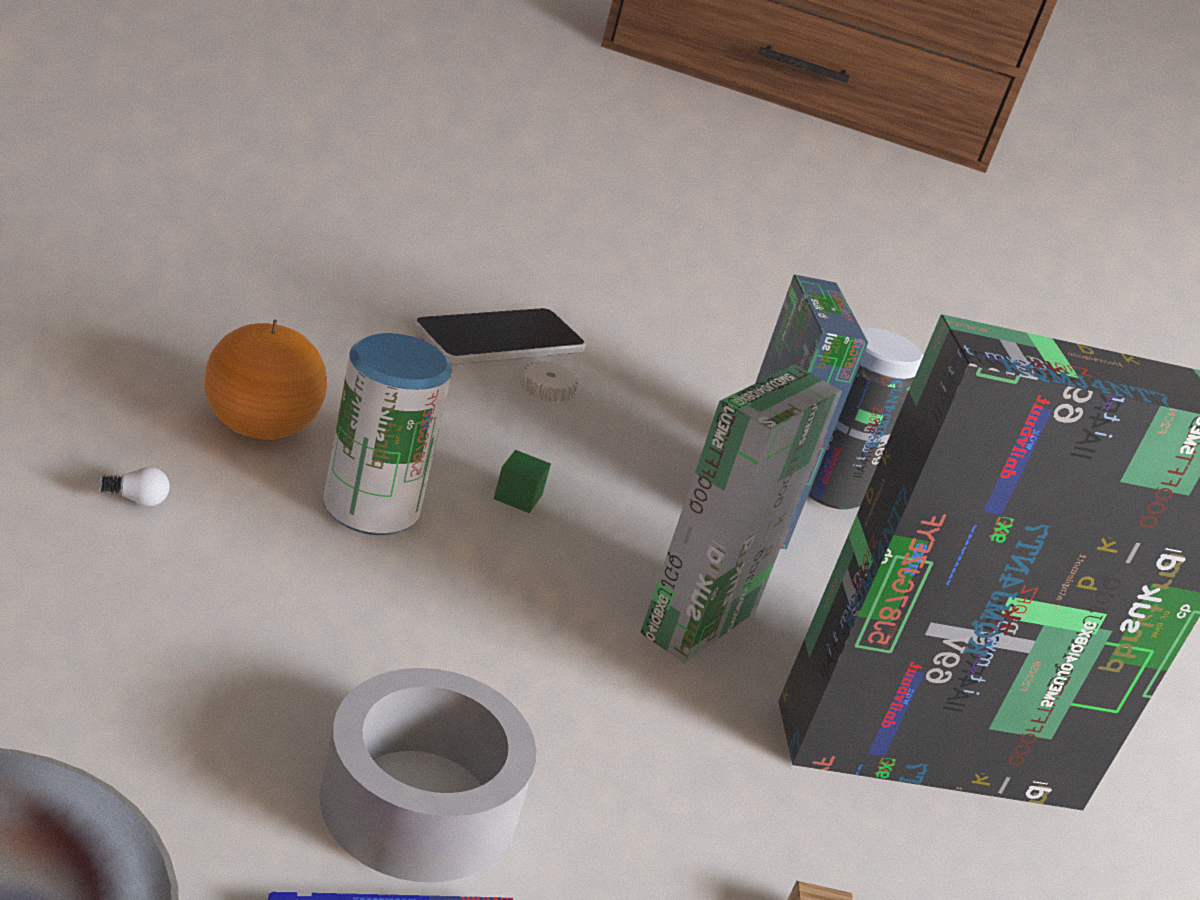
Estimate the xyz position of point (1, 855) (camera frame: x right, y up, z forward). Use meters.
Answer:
(-0.273, -0.185, 0.639)

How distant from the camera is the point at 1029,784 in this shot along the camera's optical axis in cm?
86.3

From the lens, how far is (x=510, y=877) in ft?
2.362

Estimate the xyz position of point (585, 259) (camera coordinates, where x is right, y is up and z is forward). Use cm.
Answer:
(-1.5, 19.1, 140.5)

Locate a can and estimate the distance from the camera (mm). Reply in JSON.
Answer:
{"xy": [386, 433], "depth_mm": 889}

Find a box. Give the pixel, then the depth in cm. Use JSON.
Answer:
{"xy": [738, 509], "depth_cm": 84.0}

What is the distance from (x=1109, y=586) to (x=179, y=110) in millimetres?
1087

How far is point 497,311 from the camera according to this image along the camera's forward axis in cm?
124.1

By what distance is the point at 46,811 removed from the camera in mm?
645

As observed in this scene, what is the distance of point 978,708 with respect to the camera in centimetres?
82.7

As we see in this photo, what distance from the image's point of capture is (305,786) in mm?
737

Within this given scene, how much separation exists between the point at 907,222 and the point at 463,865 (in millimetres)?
1240

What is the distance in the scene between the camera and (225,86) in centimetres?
155.9

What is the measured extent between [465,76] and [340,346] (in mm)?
774

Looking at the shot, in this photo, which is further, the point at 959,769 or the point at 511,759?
the point at 959,769

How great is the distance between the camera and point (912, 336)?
1448mm

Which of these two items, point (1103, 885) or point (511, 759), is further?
point (1103, 885)

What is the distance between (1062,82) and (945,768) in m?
2.133
